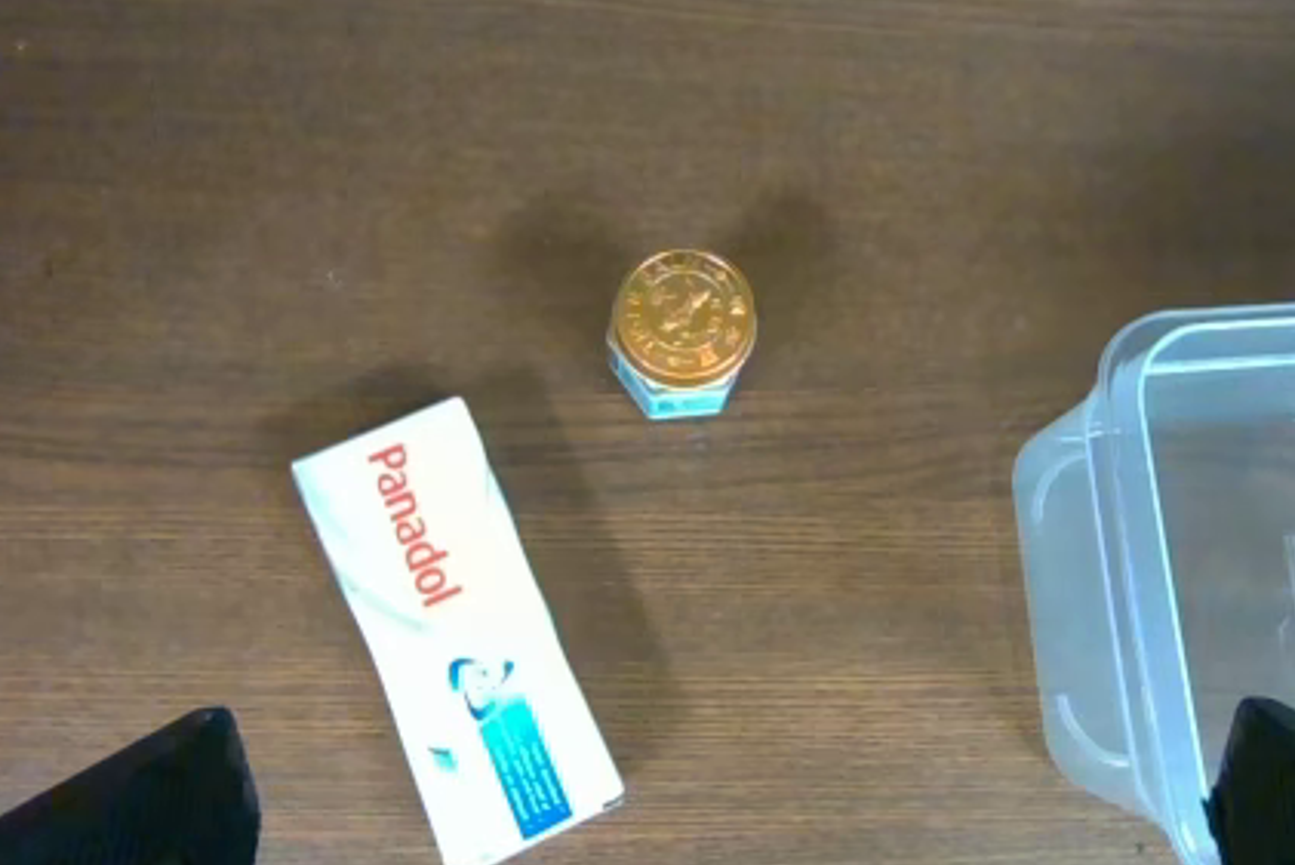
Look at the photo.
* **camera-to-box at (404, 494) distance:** 27.7 cm
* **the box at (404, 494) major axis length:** 11.8 cm
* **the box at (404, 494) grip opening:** 4.6 cm
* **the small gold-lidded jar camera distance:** 27.5 cm
